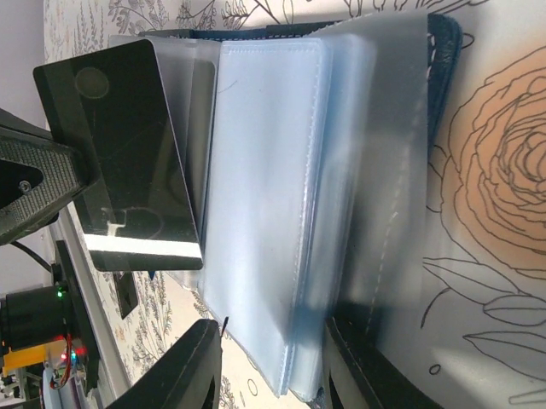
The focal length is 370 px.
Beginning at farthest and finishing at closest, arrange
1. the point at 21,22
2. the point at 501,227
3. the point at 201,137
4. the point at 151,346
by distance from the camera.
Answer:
the point at 21,22 > the point at 151,346 > the point at 201,137 > the point at 501,227

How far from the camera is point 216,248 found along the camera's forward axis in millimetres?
127

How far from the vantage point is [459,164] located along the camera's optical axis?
0.072 m

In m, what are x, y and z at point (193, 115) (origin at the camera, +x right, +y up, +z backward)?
(-0.029, 0.032, -0.131)

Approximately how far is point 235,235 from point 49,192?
8.2 centimetres

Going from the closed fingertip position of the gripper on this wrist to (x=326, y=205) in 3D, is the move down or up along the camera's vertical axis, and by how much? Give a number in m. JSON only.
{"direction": "up", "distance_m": 0.034}

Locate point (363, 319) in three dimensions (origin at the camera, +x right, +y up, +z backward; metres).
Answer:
(0.022, -0.028, -0.090)

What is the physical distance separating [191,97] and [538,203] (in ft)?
0.355

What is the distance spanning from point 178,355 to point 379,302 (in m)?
0.047

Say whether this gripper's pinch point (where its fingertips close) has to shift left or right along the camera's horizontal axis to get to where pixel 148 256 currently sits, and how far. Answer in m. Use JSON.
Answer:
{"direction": "left", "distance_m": 0.052}

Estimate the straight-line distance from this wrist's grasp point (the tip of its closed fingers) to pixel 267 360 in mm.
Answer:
15

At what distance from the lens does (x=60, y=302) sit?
398 millimetres

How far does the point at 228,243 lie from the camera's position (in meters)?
0.119

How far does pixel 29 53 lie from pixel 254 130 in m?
0.585

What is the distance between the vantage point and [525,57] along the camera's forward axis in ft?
0.202

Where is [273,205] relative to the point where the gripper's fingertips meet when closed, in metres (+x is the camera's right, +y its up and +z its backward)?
(-0.001, 0.034, -0.001)

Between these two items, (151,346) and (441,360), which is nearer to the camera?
(441,360)

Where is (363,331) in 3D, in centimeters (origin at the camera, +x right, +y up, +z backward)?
(2.2, -3.2, -9.1)

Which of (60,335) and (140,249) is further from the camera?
(60,335)

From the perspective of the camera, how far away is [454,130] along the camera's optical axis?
0.235 ft

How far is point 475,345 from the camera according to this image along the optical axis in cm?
7.1

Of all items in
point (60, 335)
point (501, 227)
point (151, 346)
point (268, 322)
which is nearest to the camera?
point (501, 227)

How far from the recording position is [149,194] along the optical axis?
5.57 inches

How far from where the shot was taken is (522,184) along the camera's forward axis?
0.063 metres

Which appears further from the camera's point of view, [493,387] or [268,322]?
[268,322]
